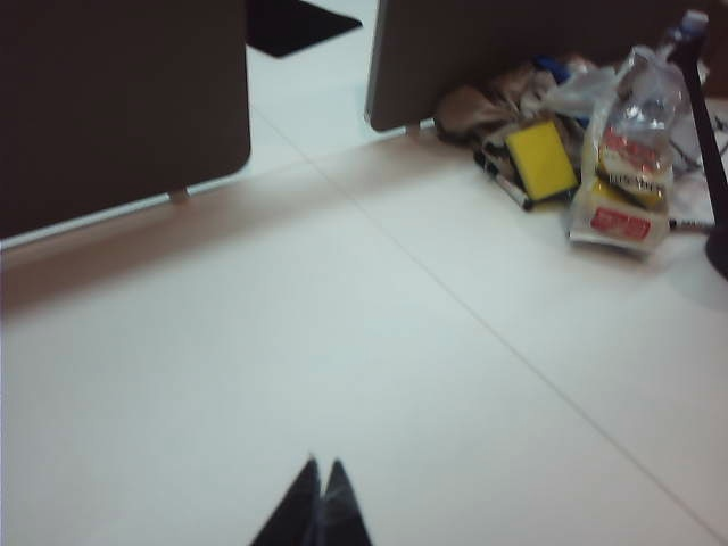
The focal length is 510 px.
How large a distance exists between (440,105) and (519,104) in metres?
0.12

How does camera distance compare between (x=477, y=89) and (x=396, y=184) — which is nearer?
(x=396, y=184)

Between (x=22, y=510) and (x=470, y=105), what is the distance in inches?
29.05

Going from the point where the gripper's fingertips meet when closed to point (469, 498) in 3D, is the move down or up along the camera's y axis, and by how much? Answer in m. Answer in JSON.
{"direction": "down", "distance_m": 0.153}

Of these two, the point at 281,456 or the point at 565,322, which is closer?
the point at 281,456

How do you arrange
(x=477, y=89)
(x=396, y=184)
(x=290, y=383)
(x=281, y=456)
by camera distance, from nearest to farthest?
(x=281, y=456) < (x=290, y=383) < (x=396, y=184) < (x=477, y=89)

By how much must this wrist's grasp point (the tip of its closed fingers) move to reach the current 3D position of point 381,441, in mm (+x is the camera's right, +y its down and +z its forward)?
(16, 114, 374)

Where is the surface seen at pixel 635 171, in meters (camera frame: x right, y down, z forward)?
(0.342, -0.135, 0.678)

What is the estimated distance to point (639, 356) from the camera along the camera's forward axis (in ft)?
1.89

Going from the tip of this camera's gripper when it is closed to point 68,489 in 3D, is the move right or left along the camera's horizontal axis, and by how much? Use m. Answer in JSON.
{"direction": "left", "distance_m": 0.234}

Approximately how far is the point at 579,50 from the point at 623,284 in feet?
1.67

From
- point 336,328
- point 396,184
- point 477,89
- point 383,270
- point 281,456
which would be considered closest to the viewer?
point 281,456

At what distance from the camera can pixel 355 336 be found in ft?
1.81

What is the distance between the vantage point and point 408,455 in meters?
0.46

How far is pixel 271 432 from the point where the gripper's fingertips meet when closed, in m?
0.39

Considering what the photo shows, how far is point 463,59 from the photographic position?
2.606ft

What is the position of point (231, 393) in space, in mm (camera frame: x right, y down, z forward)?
(-134, 112, 489)

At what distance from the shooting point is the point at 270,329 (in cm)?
54.7

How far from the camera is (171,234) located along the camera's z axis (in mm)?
635

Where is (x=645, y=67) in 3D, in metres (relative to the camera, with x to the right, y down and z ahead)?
(0.370, -0.282, 0.707)

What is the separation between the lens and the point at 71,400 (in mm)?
467

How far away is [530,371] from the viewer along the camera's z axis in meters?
0.55

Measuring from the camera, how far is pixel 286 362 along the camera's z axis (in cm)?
52.0

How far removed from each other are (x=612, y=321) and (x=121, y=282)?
0.56 m

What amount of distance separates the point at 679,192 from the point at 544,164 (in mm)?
258

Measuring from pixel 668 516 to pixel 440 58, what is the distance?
2.100 ft
